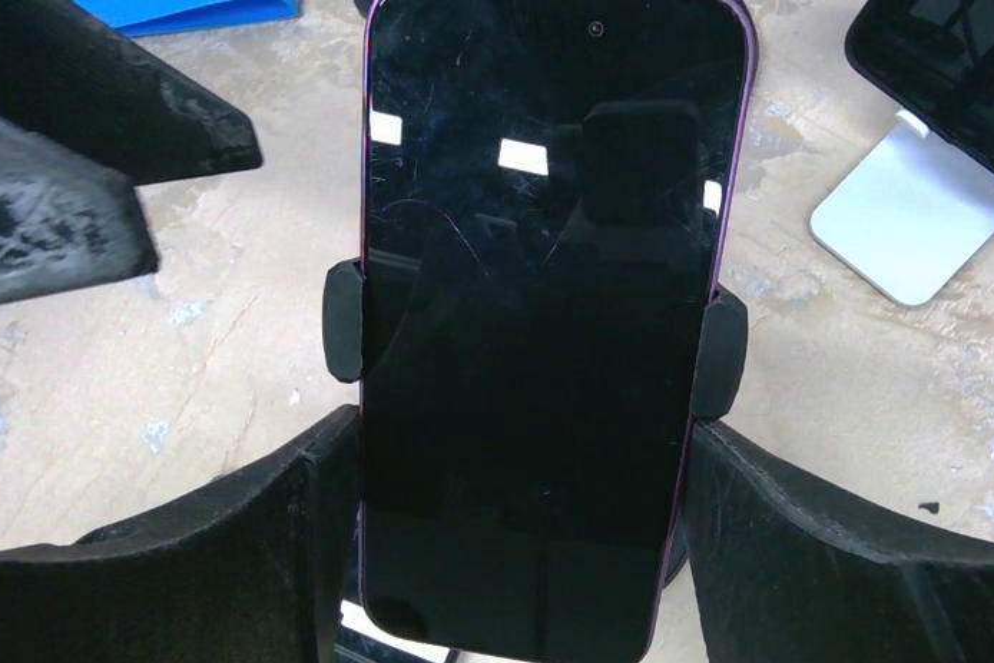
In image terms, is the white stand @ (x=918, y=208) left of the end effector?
nope

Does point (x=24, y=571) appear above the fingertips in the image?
Nope.

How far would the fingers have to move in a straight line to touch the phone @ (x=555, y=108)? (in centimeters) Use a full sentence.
The phone @ (x=555, y=108) lies roughly 7 centimeters from the fingertips.

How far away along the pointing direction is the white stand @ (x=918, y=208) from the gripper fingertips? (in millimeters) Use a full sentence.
The white stand @ (x=918, y=208) lies ahead of the gripper tips, along the gripper axis, by 154 millimeters.

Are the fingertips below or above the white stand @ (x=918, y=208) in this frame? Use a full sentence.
In the frame, the fingertips are below the white stand @ (x=918, y=208).

